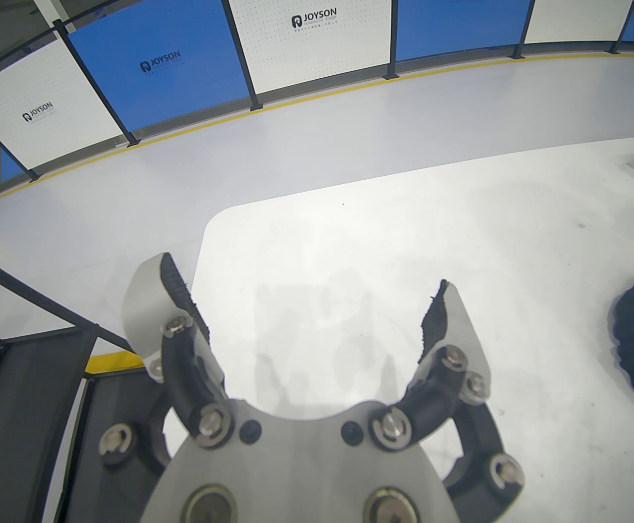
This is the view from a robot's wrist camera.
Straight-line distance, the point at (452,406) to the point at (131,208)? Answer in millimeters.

Looks like 2584 millimeters.

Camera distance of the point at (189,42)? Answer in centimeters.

Maybe 237.8 centimeters.

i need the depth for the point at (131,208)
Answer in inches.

The camera is 80.5 inches from the point at (131,208).

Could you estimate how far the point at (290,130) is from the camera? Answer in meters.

2.431 meters or so.

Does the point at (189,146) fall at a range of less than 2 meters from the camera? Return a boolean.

false

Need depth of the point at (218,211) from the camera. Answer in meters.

It's about 1.768 meters away.

